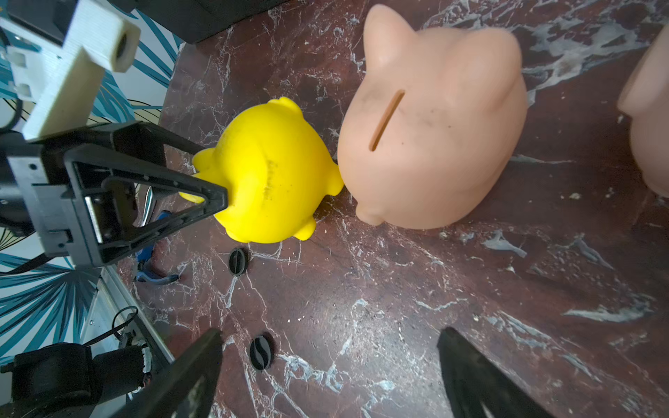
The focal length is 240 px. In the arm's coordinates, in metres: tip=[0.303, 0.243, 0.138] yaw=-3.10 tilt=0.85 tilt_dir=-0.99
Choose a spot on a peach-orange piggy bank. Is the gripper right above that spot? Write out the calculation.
Peach-orange piggy bank: at (435, 118)
Spot straight below the gripper: (405, 301)
Error right in the picture ≈ 0.046 m
Error up in the picture ≈ 0.091 m
Picture right, in the arm's axes = (cos(yaw), sin(yaw)) = (cos(-3.10), sin(-3.10)) = (-0.999, -0.042)
Picture up, in the arm's axes = (-sin(yaw), cos(yaw)) = (0.042, -0.999)
Move = error right · picture right + error up · picture up = 0.046 · (-0.999, -0.042) + 0.091 · (0.042, -0.999) = (-0.042, -0.093) m
Goal = tip + move = (0.303, 0.243) + (-0.042, -0.093) = (0.261, 0.150) m
Length of the move = √((-0.042)² + (-0.093)²) = 0.102 m
Lined up (within 0.02 m)? 0.102 ≥ 0.02, so no
